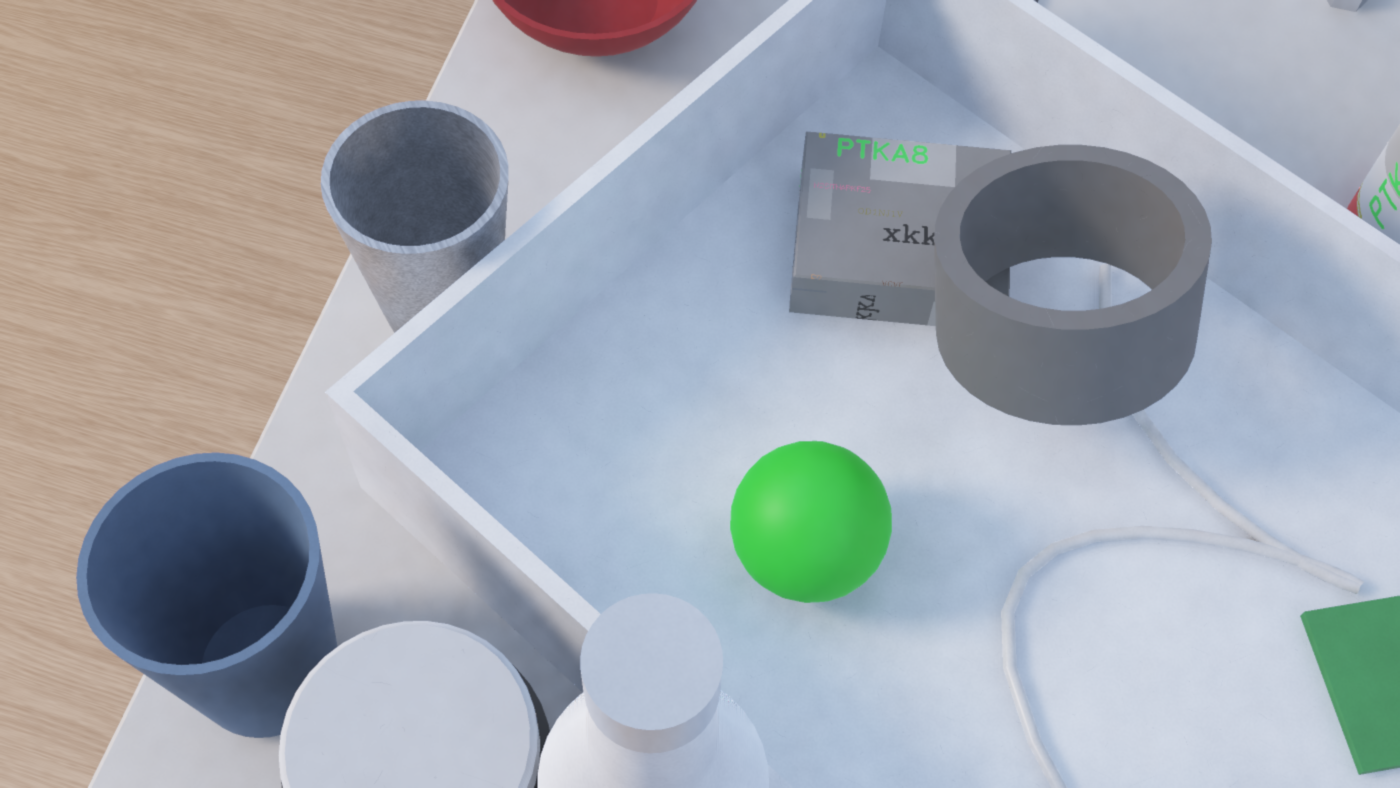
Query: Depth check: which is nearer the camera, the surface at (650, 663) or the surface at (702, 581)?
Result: surface at (650, 663)
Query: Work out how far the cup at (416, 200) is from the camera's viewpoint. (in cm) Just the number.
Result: 63.6
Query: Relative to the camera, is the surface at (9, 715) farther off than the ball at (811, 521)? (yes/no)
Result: yes
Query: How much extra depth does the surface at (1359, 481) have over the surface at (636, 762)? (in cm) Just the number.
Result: 26.1
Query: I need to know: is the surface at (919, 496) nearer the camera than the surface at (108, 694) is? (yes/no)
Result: yes
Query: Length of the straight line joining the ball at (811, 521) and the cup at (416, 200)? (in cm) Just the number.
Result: 20.4
